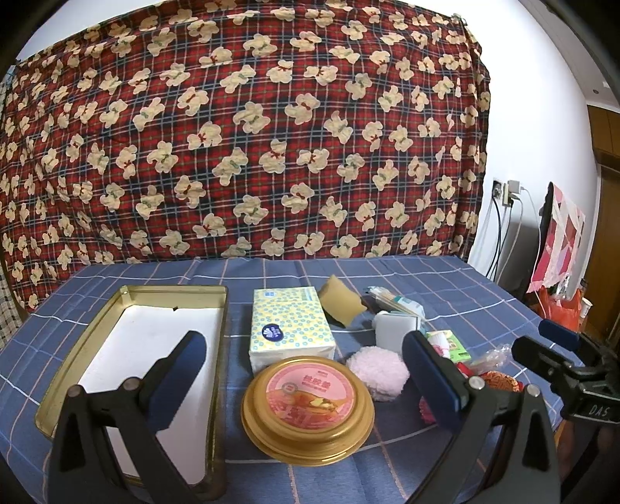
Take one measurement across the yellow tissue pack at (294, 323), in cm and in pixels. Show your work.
Actual size: about 8.9 cm
Edge pixels: (250, 332), (325, 317)
Size in the image = sqrt((325 - 250)^2 + (332 - 317)^2) = 76 px
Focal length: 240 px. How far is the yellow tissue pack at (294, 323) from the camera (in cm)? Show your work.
Depth = focal length * actual size / size in the image = 240 * 8.9 / 76 = 28.1 cm
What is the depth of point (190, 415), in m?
0.18
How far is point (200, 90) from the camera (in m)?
0.36
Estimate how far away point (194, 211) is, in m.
0.47
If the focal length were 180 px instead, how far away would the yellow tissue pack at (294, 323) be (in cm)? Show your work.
Depth = focal length * actual size / size in the image = 180 * 8.9 / 76 = 21.1 cm
